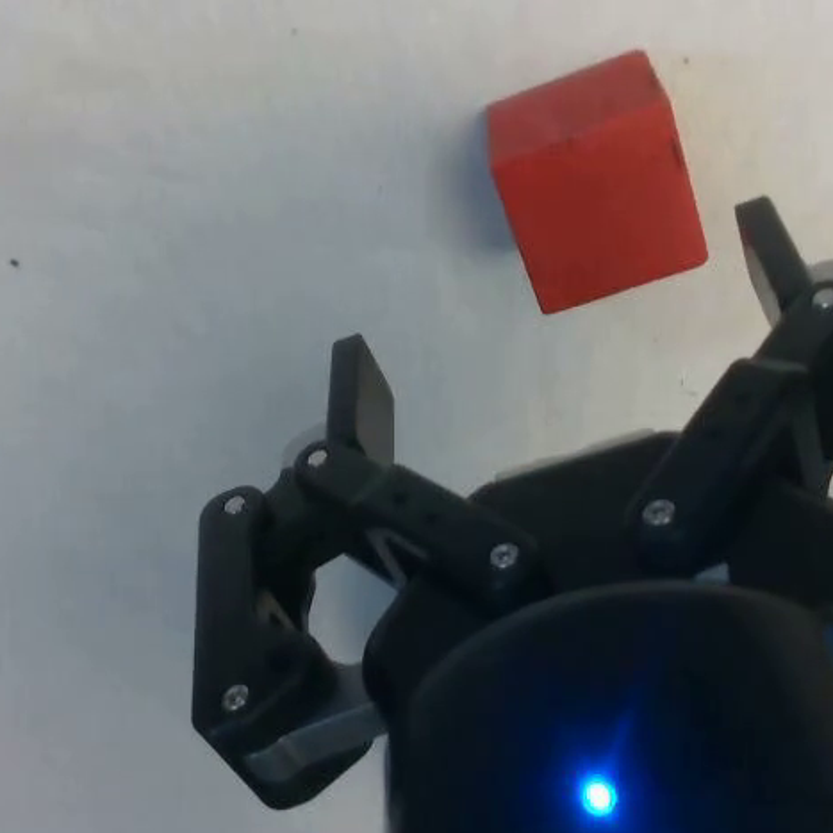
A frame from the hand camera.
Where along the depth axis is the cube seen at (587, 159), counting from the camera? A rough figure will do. 28 cm.
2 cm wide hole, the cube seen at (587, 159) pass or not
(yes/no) No.
